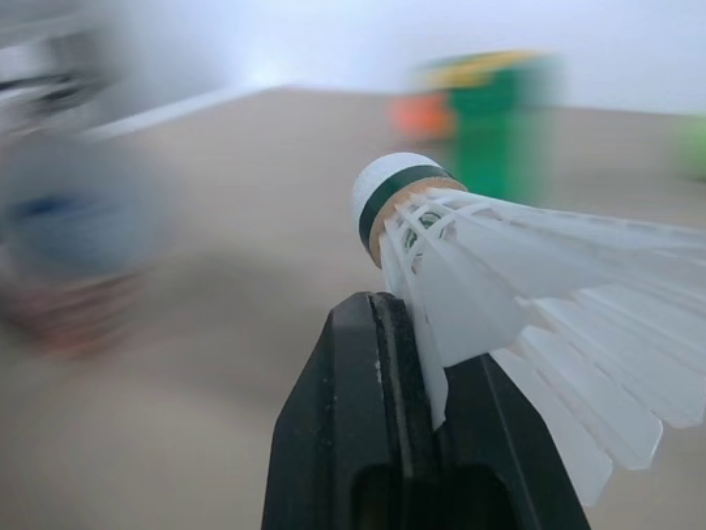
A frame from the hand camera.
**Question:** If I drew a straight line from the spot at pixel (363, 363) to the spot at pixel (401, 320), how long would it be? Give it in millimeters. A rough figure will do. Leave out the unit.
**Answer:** 12

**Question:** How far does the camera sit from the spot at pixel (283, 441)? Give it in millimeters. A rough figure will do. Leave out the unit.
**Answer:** 63

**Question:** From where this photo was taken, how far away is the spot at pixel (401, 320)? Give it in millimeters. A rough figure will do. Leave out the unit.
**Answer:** 77

